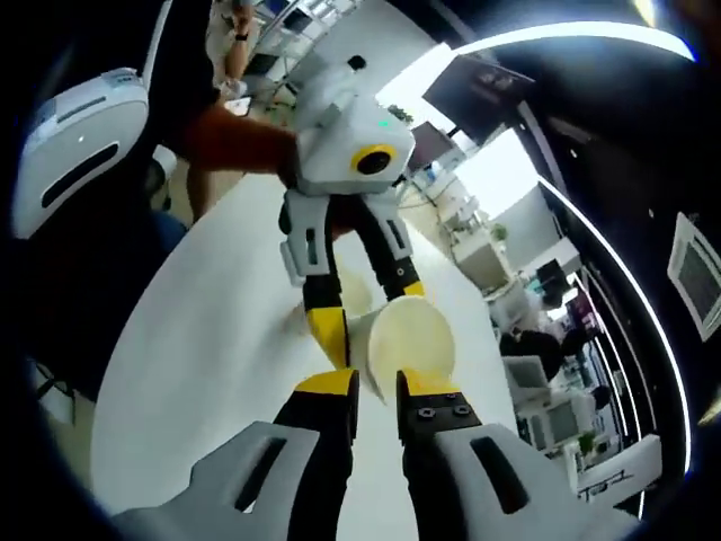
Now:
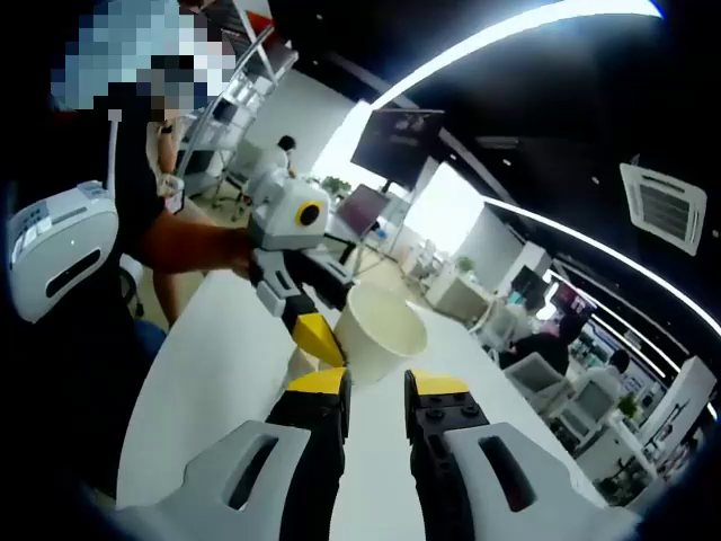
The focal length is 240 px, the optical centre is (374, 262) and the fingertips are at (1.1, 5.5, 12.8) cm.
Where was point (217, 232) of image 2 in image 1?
[268, 133]
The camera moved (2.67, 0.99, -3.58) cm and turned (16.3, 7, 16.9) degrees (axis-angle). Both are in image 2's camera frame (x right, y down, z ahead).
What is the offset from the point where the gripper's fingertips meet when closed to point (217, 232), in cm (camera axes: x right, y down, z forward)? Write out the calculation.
Same point in image 1: (268, 133)
Lens distortion: too large to triangulate
Depth ≈ 25.4 cm
Right of the camera ≈ -19.8 cm
Down from the camera ≈ -3.8 cm
Offset = (right, down, depth) - fingertips = (-19.8, -3.8, 25.4) - (1.1, 5.5, 12.8) = (-20.9, -9.3, 12.6) cm
If I closed now, would that point be between the fingertips? no
